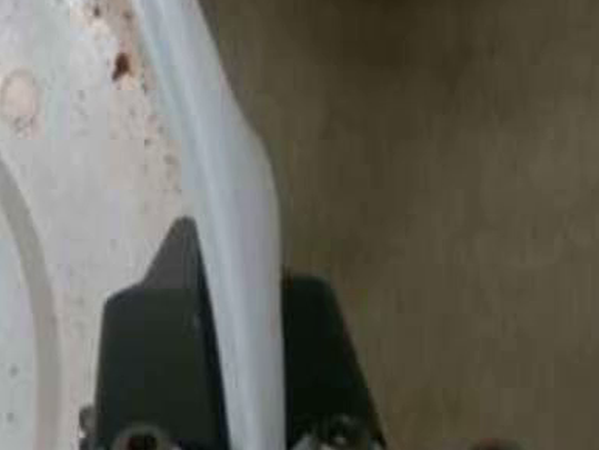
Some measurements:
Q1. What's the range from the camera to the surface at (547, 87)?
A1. Somewhere near 79.2 cm.

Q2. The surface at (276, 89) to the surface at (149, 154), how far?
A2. They're about 70.9 cm apart.

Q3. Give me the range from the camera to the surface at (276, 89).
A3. 86.7 cm or so.

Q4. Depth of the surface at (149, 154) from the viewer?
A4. About 16.5 cm from the camera.

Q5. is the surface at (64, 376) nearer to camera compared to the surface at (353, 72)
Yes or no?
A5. yes

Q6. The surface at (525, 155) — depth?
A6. Around 80.2 cm.

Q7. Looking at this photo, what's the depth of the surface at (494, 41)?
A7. 80.1 cm or so.

